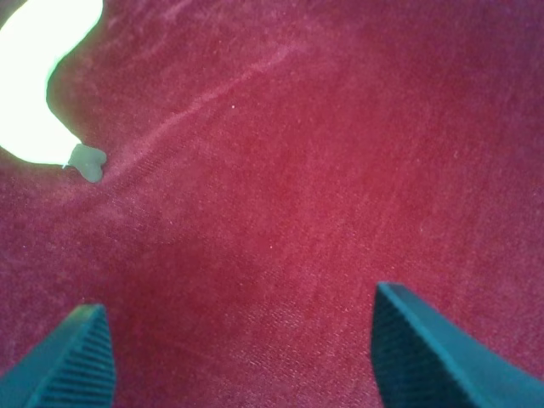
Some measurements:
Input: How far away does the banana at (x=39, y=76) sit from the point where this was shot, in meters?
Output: Approx. 0.416 m.
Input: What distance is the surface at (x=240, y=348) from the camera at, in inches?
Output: Approx. 13.3 in.
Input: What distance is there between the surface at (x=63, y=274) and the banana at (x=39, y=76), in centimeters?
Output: Approx. 16.5 cm.
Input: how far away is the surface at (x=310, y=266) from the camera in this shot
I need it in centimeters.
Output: Approx. 35.8 cm.
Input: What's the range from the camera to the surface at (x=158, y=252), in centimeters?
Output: Approx. 36.7 cm.
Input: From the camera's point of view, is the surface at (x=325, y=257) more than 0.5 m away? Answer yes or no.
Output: No.
